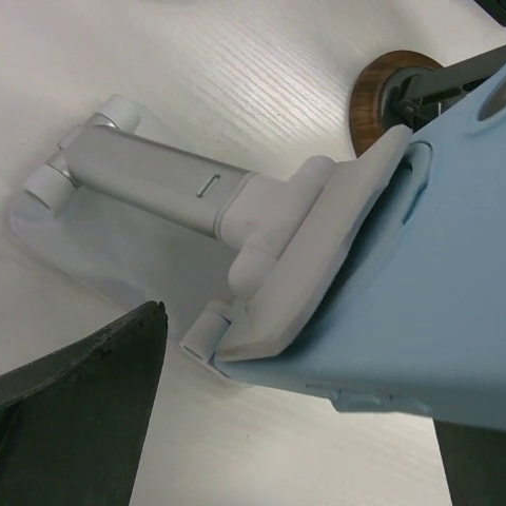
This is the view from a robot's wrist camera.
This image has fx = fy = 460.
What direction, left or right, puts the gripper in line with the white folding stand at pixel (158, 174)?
left
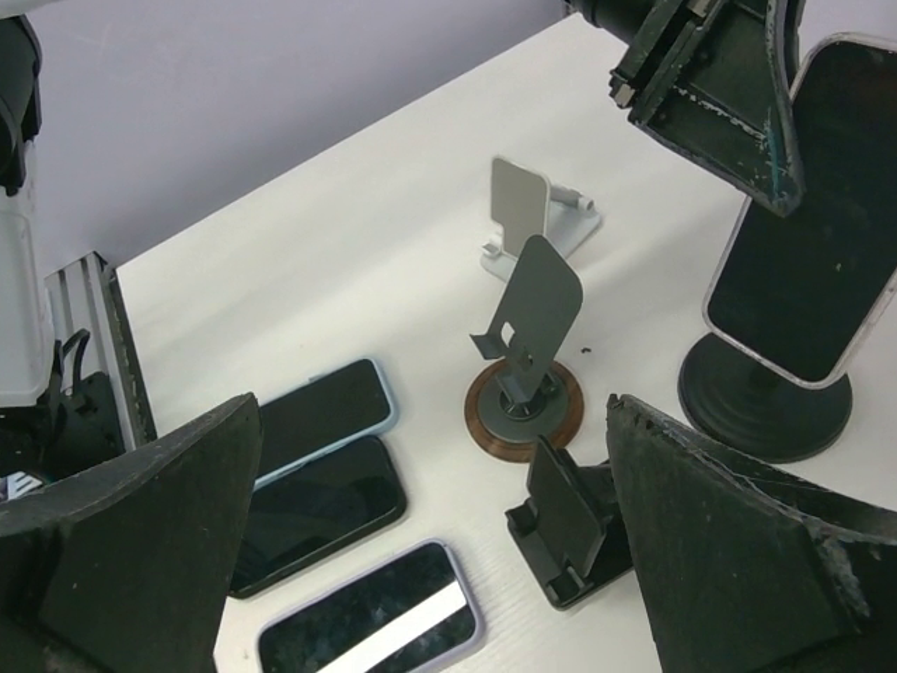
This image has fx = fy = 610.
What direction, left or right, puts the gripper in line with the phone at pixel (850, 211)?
right
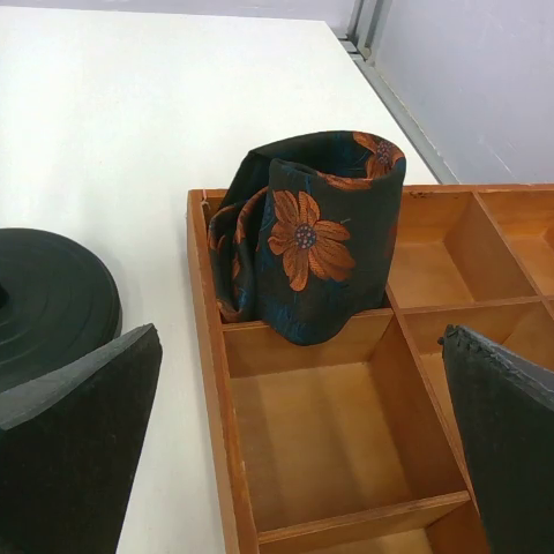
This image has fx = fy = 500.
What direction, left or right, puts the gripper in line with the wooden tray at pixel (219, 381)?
left
